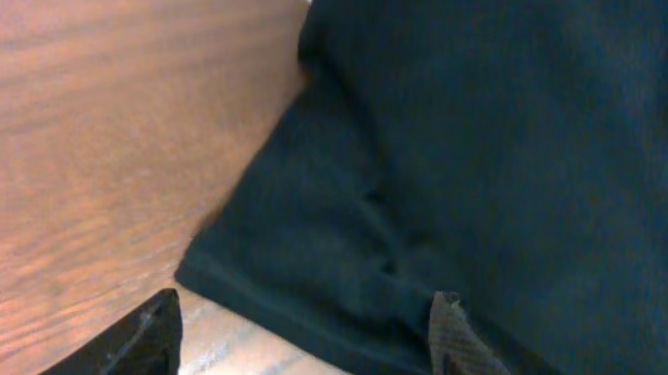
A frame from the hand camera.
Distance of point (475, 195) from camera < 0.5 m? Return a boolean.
true
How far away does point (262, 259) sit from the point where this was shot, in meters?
about 0.211 m
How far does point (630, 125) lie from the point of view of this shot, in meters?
about 0.197 m
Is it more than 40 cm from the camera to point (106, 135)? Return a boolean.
false
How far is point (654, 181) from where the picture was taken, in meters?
about 0.197 m
